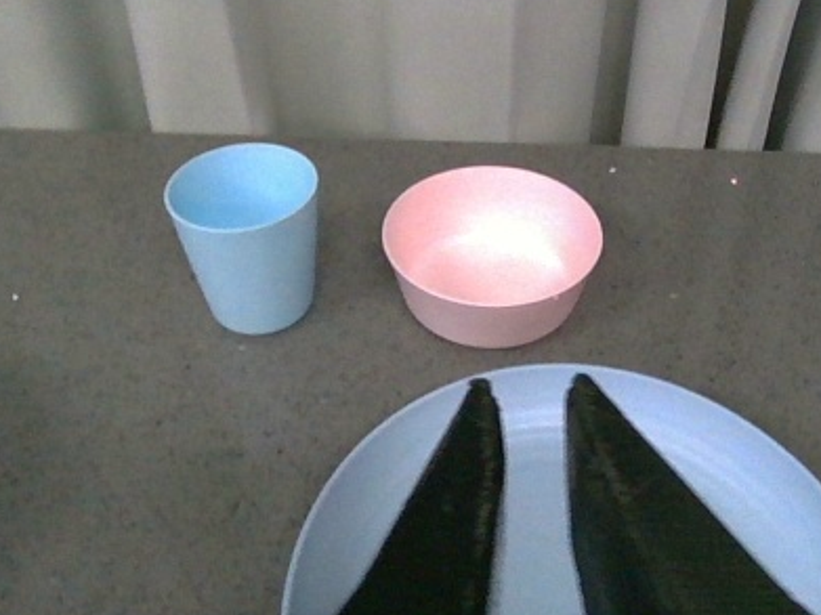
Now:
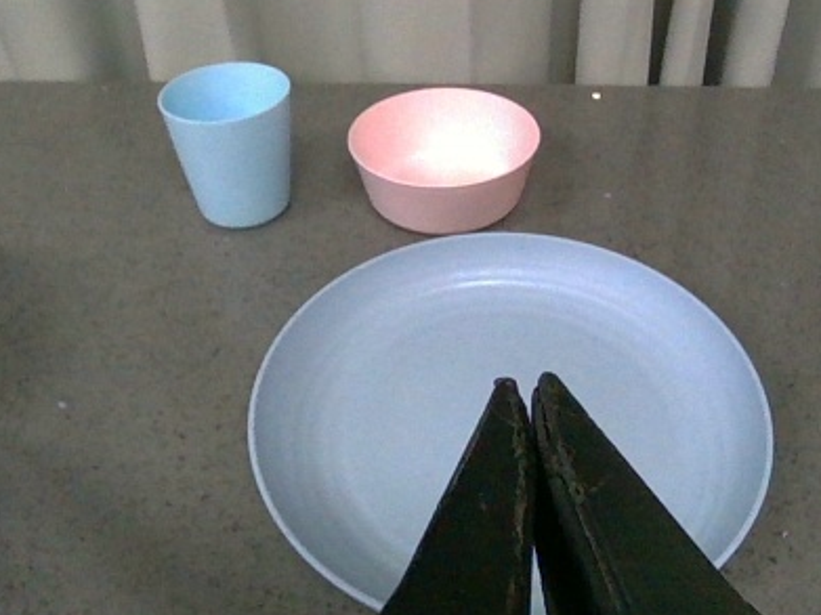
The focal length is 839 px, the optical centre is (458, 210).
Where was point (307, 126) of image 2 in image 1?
[330, 198]
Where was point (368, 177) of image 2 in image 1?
[406, 285]
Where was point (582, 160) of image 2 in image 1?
[640, 247]
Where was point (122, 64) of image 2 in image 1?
[121, 107]
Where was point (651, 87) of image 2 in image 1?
[709, 149]
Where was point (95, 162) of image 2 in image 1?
[91, 238]
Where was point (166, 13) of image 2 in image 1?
[171, 60]
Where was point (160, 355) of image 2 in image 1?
[169, 512]
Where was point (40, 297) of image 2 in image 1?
[28, 424]
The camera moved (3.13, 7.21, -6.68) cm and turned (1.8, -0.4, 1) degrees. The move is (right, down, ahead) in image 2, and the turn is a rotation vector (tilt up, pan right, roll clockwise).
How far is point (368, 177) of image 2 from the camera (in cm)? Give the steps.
Match in image 1: (406, 285)
Lens distortion: small
With the camera's turn undone = (406, 285) rotated by (-1.8, 0.4, -1) degrees = (413, 312)
Shift in y = 312 − 177 = 135 px
Pixels from centre = 312 − 210 = 102 px
Depth = (focal length × move down − pixels from centre × move ahead) / shift = (839 × 7.21 − 102 × (-6.68)) / 135 = (6049.19 − (-681.36)) / 135 = 6730.55 / 135 = 49.9 cm
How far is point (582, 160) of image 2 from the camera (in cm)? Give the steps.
Match in image 1: (640, 247)
Lens distortion: small
With the camera's turn undone = (640, 247) rotated by (-1.8, 0.4, -1) degrees = (647, 270)
Shift in y = 270 − 160 = 110 px
Pixels from centre = 270 − 210 = 60 px
Depth = (focal length × move down − pixels from centre × move ahead) / shift = (839 × 7.21 − 60 × (-6.68)) / 110 = (6049.19 − (-400.8)) / 110 = 6449.99 / 110 = 58.6 cm
